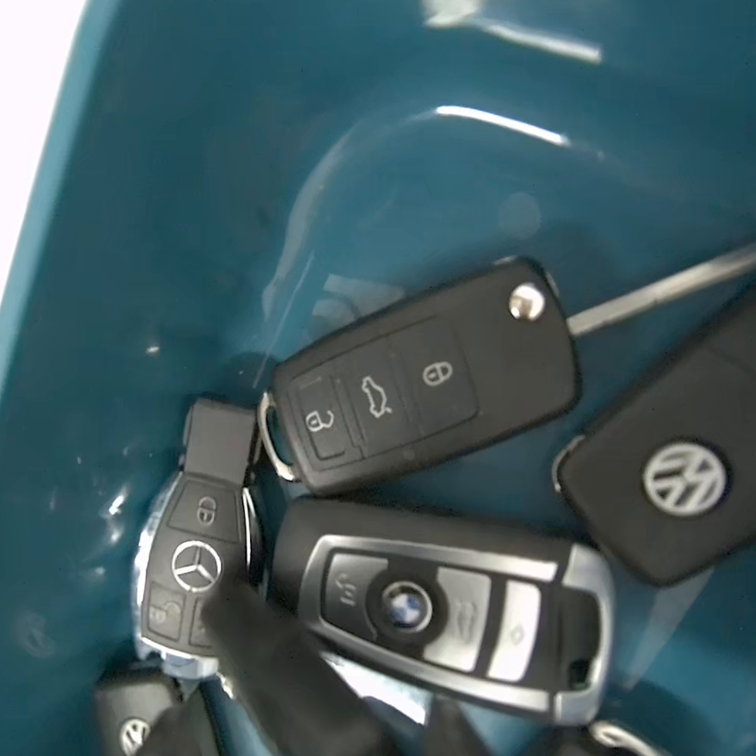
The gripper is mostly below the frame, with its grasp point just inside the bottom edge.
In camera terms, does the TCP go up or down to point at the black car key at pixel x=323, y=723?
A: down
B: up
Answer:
B
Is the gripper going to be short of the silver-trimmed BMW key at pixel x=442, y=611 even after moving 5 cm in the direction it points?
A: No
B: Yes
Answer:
A
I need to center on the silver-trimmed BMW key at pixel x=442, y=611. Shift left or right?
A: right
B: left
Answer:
A
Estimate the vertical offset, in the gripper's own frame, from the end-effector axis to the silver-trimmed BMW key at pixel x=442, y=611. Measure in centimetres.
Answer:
Up: 0.6 cm
